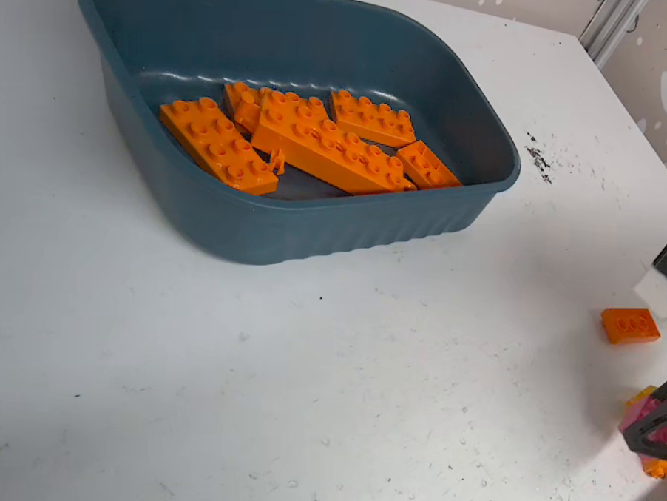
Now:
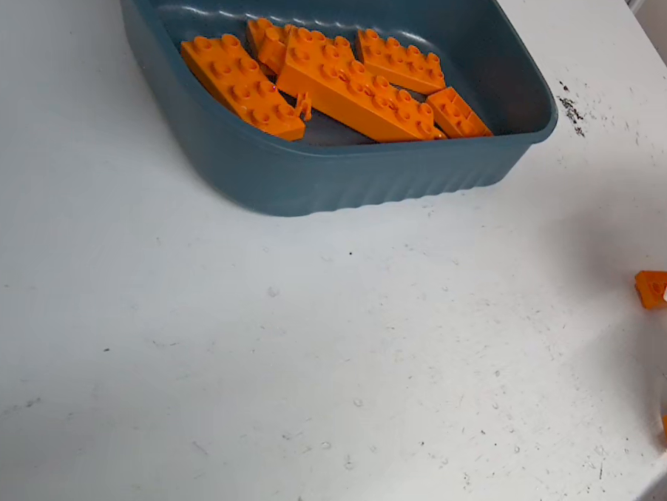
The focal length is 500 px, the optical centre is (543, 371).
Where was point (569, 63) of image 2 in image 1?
[537, 116]
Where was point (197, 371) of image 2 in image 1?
[166, 414]
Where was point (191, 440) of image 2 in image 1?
[157, 482]
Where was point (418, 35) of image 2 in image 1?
[390, 93]
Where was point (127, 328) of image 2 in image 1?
[98, 374]
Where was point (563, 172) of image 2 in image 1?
[530, 216]
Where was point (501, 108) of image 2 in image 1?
[468, 159]
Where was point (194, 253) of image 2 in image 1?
[166, 301]
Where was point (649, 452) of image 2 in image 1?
[617, 483]
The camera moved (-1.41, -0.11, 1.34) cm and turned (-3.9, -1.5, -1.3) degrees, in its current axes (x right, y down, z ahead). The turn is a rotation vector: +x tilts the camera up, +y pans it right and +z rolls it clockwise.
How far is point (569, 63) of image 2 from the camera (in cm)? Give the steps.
Same point in image 1: (537, 116)
Lens distortion: small, but non-square pixels can throw off triangulation
Depth ≈ 54.8 cm
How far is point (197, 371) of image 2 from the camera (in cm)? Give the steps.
Same point in image 1: (166, 414)
Lens distortion: small
Without the rotation = (166, 414) rotated by (3.9, 1.5, 1.3) degrees = (187, 371)
Parallax in x = 187 - 197 = -10 px
Pixels from centre = 187 - 543 = -356 px
Depth = (focal length · move right - pixels from centre · move ahead) / parallax = (500 · (-1.41) - (-356) · 1.34) / (-10) = (-705 - (-477.04)) / (-10) = -227.96 / (-10) = 22.8 cm
